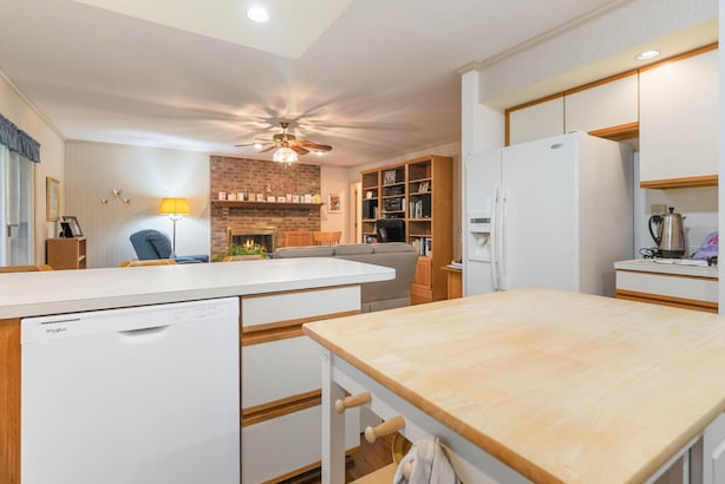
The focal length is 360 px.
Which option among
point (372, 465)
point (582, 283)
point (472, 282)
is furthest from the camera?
point (472, 282)

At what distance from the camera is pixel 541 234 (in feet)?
7.97

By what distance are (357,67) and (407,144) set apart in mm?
2982

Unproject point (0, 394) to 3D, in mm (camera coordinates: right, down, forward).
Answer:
(-1040, 439, 1017)

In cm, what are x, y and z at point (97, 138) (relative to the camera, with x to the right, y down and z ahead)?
(-410, -160, 550)

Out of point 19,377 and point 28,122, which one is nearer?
point 19,377

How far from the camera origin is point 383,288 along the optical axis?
396 centimetres

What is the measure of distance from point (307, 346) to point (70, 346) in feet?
2.64

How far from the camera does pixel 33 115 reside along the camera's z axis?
4021 mm

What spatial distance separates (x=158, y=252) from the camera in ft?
16.0

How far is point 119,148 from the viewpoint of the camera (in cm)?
594

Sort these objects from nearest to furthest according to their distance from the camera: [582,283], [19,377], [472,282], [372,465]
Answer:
[19,377] < [372,465] < [582,283] < [472,282]

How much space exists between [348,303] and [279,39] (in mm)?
1127

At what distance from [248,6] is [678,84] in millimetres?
2486

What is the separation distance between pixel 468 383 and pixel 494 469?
13 cm

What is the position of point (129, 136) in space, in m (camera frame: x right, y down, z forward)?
(-3.49, -1.58, 5.33)

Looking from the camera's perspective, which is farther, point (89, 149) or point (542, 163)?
point (89, 149)

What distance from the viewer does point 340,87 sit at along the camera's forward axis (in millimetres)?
3462

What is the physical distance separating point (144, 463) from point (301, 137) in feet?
15.5

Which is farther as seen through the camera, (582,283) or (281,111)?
(281,111)

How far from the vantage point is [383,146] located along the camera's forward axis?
6.03m

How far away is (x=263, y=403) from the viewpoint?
1427mm

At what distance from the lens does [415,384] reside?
23.1 inches
